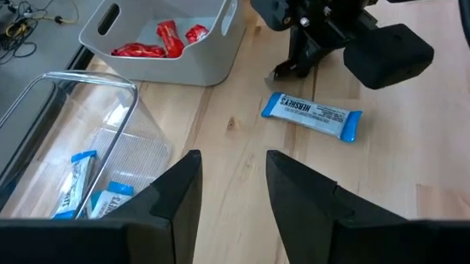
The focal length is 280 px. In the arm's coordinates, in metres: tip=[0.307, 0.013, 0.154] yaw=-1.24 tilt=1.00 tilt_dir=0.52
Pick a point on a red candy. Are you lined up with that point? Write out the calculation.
Red candy: at (166, 30)
Where the gripper would land if lowered vertically: (277, 240)
Gap right in the image ≈ -0.109 m
Gap up in the image ≈ 0.272 m
Image right, in the arm's axes = (cos(yaw), sin(yaw)) = (cos(-1.24), sin(-1.24)) = (0.325, -0.946)
Image up, in the arm's axes = (-sin(yaw), cos(yaw)) = (0.946, 0.325)
Move = gap right × image right + gap up × image up = -0.109 × (0.325, -0.946) + 0.272 × (0.946, 0.325) = (0.222, 0.192) m
Goal = tip + move = (0.307, 0.013) + (0.222, 0.192) = (0.529, 0.205) m
Length of the move = √(0.222² + 0.192²) = 0.294 m
Lined up (within 0.02 m)? 0.294 ≥ 0.02, so no
